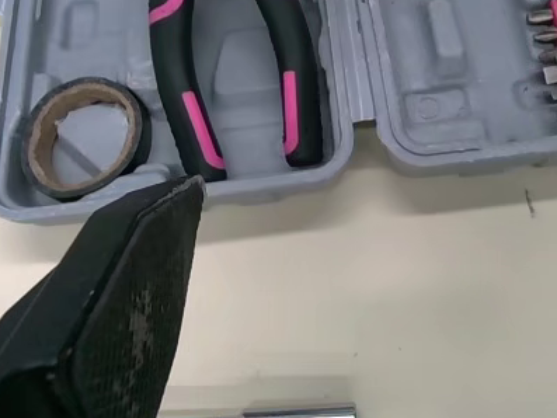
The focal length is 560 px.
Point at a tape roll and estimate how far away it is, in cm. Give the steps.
Pixel: (83, 93)
Edges: (22, 166), (144, 105)
Size in the image = √((144 - 22)² + (166 - 105)²) = 136 px
Real size ≈ 4.4 cm
Depth = focal length × real size / size in the image = 560 × 4.4 / 136 = 18.1 cm
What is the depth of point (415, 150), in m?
0.171
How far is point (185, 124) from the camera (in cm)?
17.6
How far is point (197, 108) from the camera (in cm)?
17.8
